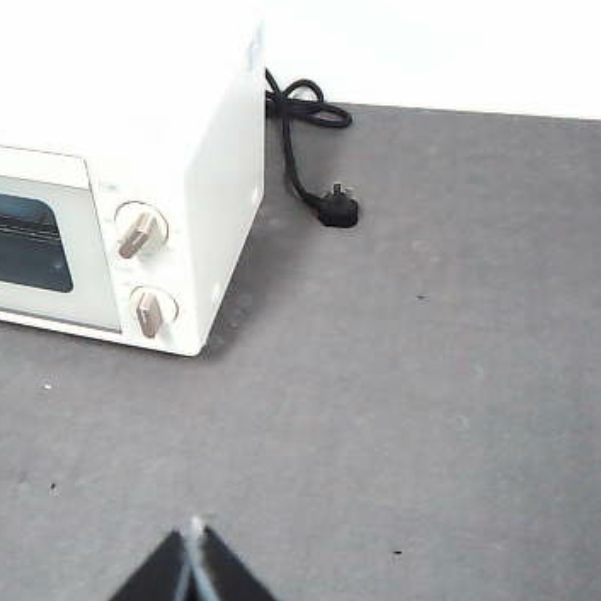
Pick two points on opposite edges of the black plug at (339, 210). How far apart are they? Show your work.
Actual size ≈ 3.8 cm
Edges: (325, 196), (354, 225)
Size in pixels = √((354 − 325)² + (225 − 196)²) = 41 px
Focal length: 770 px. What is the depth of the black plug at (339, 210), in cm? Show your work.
Depth = focal length × actual size ÷ size in pixels = 770 × 3.8 ÷ 41 = 71.4 cm
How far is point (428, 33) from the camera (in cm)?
76.6
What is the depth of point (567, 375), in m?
0.595
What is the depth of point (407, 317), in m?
0.643
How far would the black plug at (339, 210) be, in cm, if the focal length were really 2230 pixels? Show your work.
Depth = focal length × actual size ÷ size in pixels = 2230 × 3.8 ÷ 41 = 206.7 cm
